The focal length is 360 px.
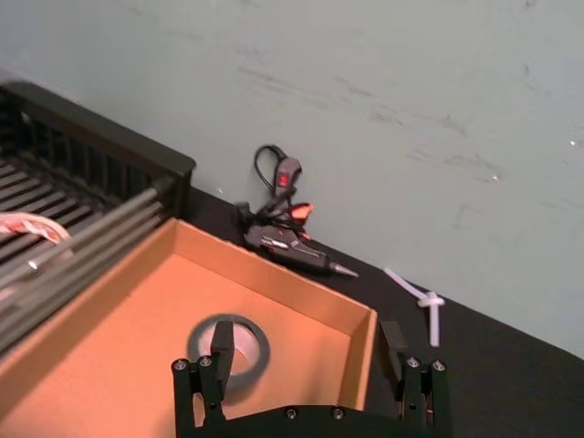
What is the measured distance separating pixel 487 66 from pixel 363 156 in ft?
0.42

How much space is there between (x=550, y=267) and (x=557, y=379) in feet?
0.38

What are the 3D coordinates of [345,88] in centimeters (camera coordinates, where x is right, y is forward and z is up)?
(4.8, 33.7, 12.7)

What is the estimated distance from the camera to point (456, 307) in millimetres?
406

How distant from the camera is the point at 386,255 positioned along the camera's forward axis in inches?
16.23

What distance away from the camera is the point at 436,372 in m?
0.15

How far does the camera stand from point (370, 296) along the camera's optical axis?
1.258ft

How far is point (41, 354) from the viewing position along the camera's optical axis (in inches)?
8.54

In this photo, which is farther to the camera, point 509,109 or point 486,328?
point 486,328

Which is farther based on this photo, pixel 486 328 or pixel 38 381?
pixel 486 328

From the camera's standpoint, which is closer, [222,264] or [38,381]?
[38,381]

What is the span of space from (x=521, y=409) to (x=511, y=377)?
33mm

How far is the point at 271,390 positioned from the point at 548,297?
308 mm

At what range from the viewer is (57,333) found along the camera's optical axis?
22.4 centimetres

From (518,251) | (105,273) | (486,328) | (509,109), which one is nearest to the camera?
(105,273)

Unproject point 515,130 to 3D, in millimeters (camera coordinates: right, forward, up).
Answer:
(191, 308, 81)

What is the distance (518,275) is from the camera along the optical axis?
373 millimetres

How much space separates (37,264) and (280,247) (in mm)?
213

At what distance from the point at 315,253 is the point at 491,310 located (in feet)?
0.71

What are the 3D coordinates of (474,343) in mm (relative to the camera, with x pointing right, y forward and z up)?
(188, 372, -124)

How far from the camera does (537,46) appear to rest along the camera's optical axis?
10.79 inches

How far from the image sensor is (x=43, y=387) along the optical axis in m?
0.23

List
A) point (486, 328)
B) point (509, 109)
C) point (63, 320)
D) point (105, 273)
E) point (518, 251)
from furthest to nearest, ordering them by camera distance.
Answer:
point (486, 328)
point (518, 251)
point (509, 109)
point (105, 273)
point (63, 320)
